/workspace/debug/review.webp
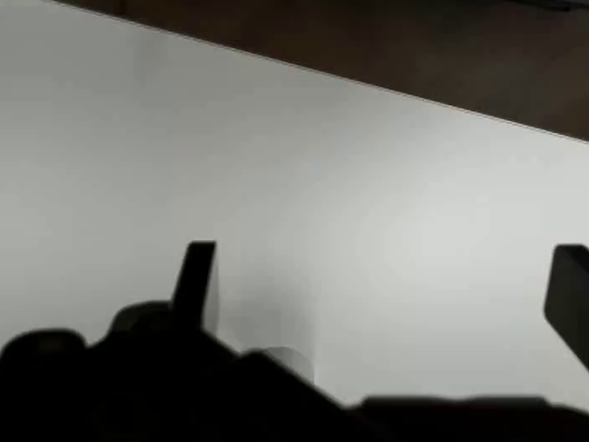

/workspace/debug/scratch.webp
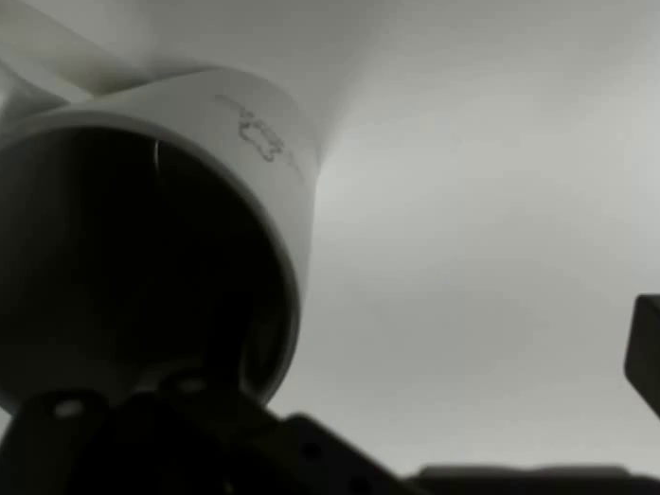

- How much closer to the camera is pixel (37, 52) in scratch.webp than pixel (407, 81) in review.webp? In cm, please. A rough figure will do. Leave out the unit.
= 128
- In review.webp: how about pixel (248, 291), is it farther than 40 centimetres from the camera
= yes
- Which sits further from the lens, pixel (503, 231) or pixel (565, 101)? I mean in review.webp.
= pixel (565, 101)
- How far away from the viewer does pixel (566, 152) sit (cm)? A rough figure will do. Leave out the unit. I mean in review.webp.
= 58
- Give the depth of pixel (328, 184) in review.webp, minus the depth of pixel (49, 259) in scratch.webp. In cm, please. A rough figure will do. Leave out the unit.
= 42
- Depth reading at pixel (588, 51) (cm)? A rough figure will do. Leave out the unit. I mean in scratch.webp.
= 24
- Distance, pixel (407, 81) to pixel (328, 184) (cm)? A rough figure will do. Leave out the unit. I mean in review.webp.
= 93
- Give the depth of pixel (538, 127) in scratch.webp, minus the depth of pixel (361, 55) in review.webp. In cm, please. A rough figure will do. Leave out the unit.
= -121
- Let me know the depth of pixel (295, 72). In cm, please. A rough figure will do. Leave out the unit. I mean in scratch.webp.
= 25
